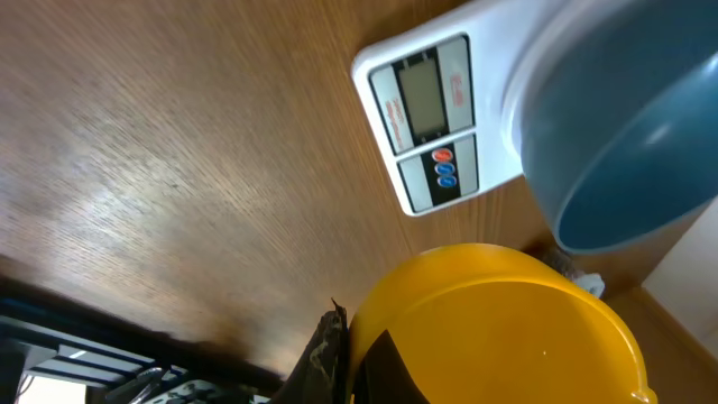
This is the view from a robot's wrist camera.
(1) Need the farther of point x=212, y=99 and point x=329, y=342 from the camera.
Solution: point x=212, y=99
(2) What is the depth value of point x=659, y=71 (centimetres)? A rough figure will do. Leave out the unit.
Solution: 14
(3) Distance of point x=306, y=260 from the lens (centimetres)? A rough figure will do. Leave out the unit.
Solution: 33
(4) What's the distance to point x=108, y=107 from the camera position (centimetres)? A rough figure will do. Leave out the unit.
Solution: 18
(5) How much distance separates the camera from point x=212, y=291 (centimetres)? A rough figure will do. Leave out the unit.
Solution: 31
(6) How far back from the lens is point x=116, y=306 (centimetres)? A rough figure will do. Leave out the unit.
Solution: 29
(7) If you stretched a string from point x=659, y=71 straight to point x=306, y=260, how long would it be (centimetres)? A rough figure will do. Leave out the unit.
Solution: 27
